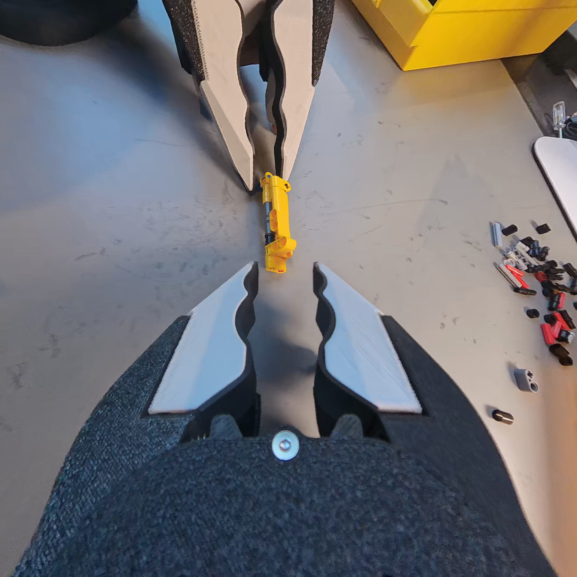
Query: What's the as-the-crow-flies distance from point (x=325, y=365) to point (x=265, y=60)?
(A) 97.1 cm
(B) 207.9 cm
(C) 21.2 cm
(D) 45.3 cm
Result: C
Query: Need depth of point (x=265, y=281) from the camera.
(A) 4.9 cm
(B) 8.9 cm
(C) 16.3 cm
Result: C
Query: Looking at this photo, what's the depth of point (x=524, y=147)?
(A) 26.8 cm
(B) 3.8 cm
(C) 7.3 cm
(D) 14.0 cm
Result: A
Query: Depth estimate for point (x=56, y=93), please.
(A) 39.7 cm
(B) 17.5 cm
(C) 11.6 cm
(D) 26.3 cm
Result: B
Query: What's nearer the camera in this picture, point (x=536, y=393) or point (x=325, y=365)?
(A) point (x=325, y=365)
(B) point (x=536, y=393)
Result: A
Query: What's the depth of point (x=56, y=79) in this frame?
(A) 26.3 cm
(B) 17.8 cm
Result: B
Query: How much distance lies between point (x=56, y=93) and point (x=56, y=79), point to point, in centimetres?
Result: 1.5 cm
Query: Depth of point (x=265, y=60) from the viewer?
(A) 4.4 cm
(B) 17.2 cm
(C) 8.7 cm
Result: B
